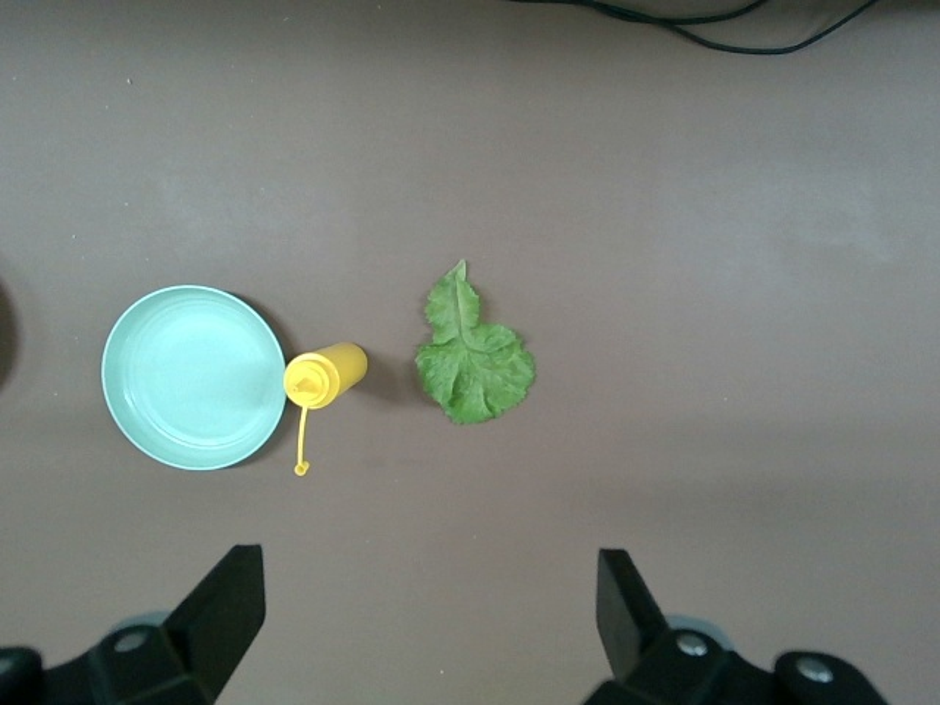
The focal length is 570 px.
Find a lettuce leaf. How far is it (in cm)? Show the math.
Pixel: (475, 366)
Edges: (428, 303), (505, 410)
Size in the image = sqrt((505 - 428)**2 + (410 - 303)**2) = 132 px
Physical size ~ 14.1 cm
Depth = focal length * physical size / size in the image = 570 * 14.1 / 132 = 60.9 cm
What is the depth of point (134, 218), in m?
0.604
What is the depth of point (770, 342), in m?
0.605
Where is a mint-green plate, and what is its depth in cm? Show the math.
Pixel: (194, 360)
Edges: (193, 287), (193, 469)
Size in the image = 469 - 287 = 182 px
Physical size ~ 19.6 cm
Depth = focal length * physical size / size in the image = 570 * 19.6 / 182 = 61.4 cm
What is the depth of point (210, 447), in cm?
61.9
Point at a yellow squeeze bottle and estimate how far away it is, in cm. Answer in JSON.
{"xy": [317, 375], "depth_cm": 46.6}
